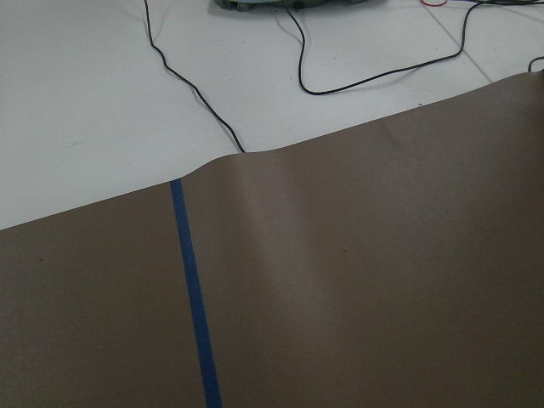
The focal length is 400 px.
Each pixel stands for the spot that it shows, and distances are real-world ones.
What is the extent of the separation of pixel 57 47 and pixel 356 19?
1.652 ft

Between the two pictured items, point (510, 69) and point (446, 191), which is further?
point (510, 69)

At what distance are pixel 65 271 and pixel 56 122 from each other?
1.098 feet

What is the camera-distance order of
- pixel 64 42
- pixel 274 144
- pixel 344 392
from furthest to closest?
pixel 64 42, pixel 274 144, pixel 344 392

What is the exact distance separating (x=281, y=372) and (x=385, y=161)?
0.19m

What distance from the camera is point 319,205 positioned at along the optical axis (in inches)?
13.02

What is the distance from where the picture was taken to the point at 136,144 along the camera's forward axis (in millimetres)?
532

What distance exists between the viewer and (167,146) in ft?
1.72

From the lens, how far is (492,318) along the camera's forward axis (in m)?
0.27

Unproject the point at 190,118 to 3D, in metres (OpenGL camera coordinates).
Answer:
(-0.113, 0.121, -0.547)

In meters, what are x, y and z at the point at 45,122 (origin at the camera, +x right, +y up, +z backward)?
(-0.331, 0.122, -0.576)

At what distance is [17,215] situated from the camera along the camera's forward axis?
492mm

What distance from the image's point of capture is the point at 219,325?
288 millimetres

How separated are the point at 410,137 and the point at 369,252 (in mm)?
121

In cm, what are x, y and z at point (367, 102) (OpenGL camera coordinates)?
(12.7, 13.8, -52.6)

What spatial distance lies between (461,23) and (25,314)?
659mm

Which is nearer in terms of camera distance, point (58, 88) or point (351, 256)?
point (351, 256)

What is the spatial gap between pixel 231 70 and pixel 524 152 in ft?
1.34

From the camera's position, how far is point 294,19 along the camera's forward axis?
0.64m

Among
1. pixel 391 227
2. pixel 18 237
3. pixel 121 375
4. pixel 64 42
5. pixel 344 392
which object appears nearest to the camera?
pixel 344 392

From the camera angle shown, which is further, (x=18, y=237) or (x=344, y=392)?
(x=18, y=237)

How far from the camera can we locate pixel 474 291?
279 mm

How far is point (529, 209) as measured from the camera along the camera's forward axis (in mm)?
306
